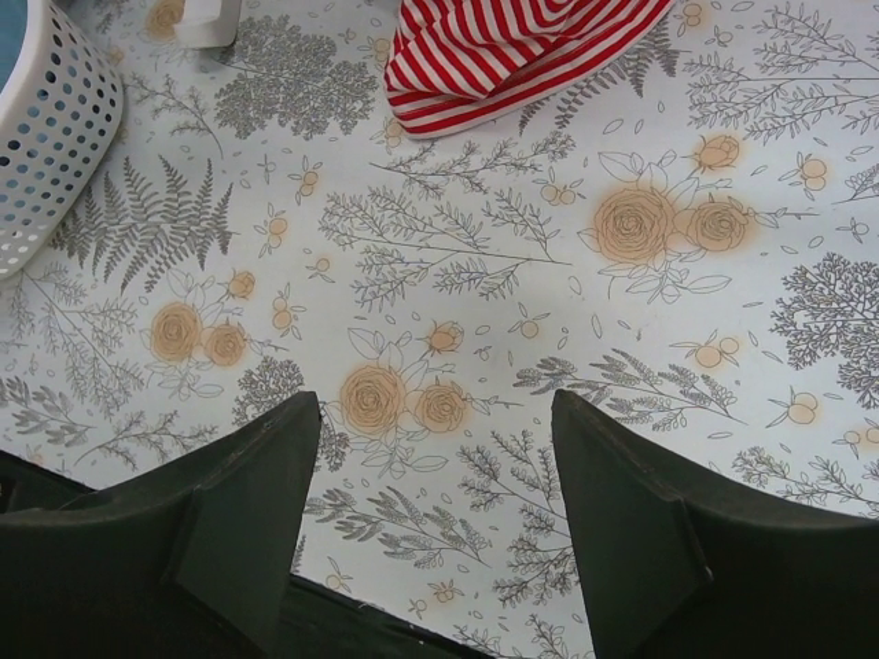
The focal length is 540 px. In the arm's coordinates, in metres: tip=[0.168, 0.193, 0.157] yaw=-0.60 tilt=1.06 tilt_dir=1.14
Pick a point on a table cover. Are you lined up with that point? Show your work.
Table cover: at (648, 243)
Going straight down, the gripper lands at: (516, 415)
Gap right in the picture ≈ 0.071 m
Gap up in the picture ≈ 0.089 m
Picture right, in the arm's axes = (cos(yaw), sin(yaw)) = (cos(-0.60), sin(-0.60)) = (0.825, -0.565)
Picture up, in the arm's axes = (-sin(yaw), cos(yaw)) = (0.565, 0.825)
Move = gap right × picture right + gap up × picture up = 0.071 × (0.825, -0.565) + 0.089 × (0.565, 0.825) = (0.109, 0.033) m
New position = tip + move = (0.168, 0.193) + (0.109, 0.033) = (0.277, 0.226) m
Length of the move = √(0.109² + 0.033²) = 0.114 m
Lined up (within 0.02 m)? 0.114 ≥ 0.02, so no
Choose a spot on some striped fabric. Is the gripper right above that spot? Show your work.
Striped fabric: at (471, 61)
Going straight down, the gripper lands at: (516, 415)
Gap right in the picture ≈ -0.012 m
Gap up in the picture ≈ 0.181 m
Picture right, in the arm's axes = (cos(yaw), sin(yaw)) = (cos(-0.60), sin(-0.60)) = (0.825, -0.565)
Picture up, in the arm's axes = (-sin(yaw), cos(yaw)) = (0.565, 0.825)
Move = gap right × picture right + gap up × picture up = -0.012 × (0.825, -0.565) + 0.181 × (0.565, 0.825) = (0.092, 0.156) m
New position = tip + move = (0.168, 0.193) + (0.092, 0.156) = (0.260, 0.349) m
Length of the move = √(0.092² + 0.156²) = 0.181 m
Lined up (within 0.02 m)? 0.181 ≥ 0.02, so no
